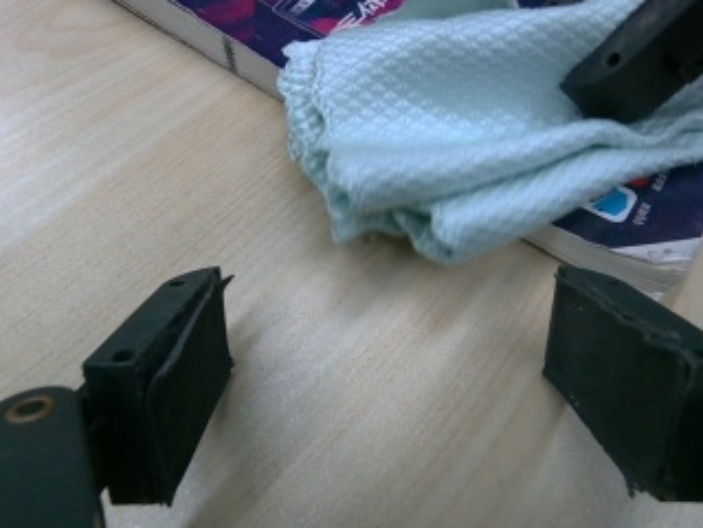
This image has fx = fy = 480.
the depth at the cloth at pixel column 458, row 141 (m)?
0.108 m.
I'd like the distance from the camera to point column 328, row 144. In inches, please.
4.0 in.
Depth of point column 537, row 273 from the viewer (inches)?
4.6 in.
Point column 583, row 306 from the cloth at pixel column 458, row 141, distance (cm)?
4.8 cm.
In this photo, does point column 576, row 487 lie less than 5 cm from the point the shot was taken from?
No.
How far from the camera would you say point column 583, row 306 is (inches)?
3.0 in.
